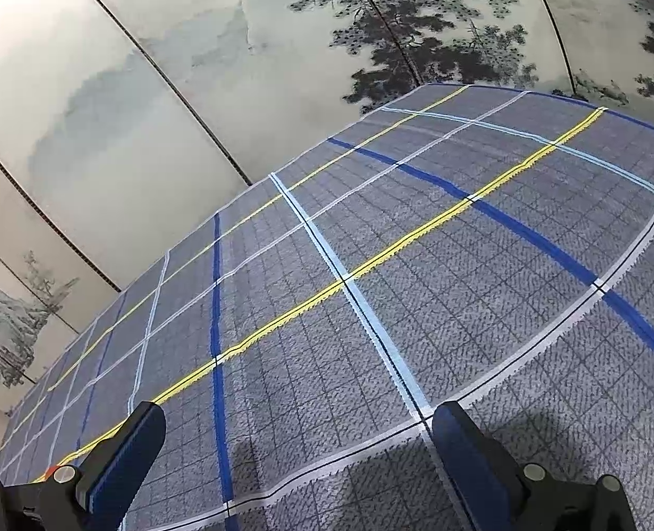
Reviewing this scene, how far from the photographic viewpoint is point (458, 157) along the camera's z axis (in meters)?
0.252

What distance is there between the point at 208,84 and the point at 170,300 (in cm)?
57.2

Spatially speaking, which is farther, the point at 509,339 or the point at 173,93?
the point at 173,93

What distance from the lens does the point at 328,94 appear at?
689 mm

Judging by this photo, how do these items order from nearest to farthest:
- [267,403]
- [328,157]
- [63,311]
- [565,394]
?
[565,394]
[267,403]
[328,157]
[63,311]

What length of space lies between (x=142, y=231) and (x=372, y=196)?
0.732 metres

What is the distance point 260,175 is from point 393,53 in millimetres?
456

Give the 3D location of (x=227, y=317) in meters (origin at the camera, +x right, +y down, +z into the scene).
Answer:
(-0.078, 0.040, 0.245)

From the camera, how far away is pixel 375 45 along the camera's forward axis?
0.616 m

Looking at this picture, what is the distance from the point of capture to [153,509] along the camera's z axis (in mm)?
132

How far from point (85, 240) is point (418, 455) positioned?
37.43 inches

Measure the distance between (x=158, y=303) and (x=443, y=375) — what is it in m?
0.340

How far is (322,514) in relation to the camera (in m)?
0.099

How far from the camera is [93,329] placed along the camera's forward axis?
464 mm

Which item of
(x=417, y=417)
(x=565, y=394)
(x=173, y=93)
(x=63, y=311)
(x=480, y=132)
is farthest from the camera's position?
(x=63, y=311)

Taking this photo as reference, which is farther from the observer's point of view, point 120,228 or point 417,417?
point 120,228

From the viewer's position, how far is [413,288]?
0.562ft

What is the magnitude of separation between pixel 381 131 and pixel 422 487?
15.50 inches

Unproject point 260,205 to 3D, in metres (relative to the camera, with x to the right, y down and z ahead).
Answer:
(-0.084, -0.078, 0.403)

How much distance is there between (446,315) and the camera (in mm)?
147

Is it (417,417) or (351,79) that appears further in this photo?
(351,79)

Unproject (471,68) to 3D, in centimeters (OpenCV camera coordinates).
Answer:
(36.4, -49.9, 63.5)

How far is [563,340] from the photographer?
10.5cm
